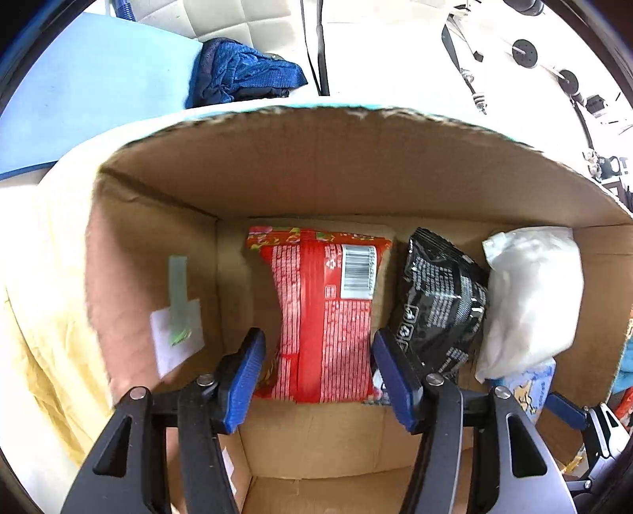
1. depth check: the red snack packet at (321, 316) vs the dark blue garment at (237, 75), which is farther
Return JSON.
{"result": "dark blue garment"}
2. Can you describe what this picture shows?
Two black grippers with blue tips reach into an open cardboard box holding a red packet, a black packet, a white plastic-wrapped bundle and a partly hidden blue package, with a dark blue cloth item and cables beyond the box.
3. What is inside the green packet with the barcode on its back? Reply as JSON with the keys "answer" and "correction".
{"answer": null, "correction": "The packet with the visible barcode is red, not green, and its contents can't be seen."}
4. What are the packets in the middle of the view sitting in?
They are inside an open cardboard box.
